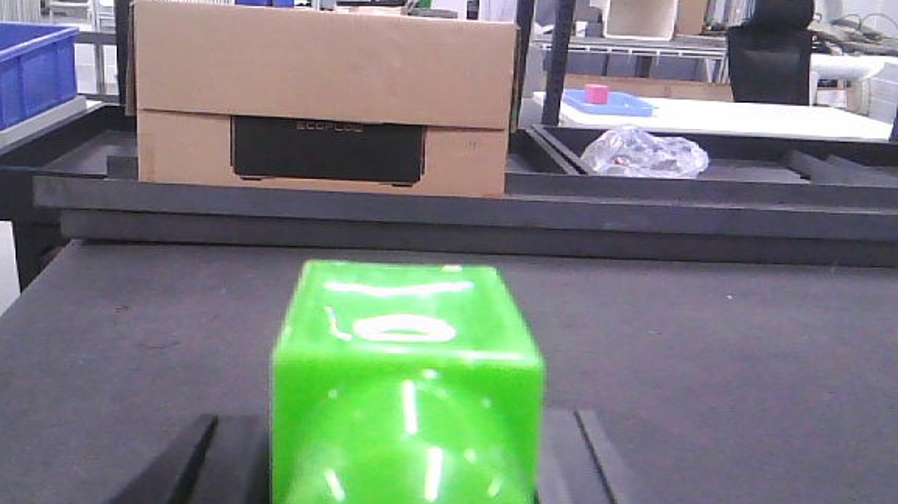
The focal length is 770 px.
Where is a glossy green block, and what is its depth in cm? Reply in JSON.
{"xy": [403, 372], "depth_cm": 9.0}
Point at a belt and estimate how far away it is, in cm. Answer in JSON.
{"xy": [744, 372], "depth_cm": 73.6}
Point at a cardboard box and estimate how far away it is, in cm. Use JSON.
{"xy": [324, 94], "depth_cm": 92.4}
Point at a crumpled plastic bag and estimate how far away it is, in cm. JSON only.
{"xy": [649, 150], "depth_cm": 171.9}
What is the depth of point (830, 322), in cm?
85.4
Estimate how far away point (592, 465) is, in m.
0.097
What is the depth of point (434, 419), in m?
0.085
